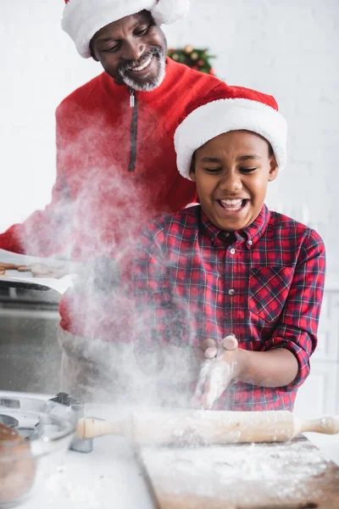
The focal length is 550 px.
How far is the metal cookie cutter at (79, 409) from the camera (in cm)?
84.7
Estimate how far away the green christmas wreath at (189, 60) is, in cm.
317.4
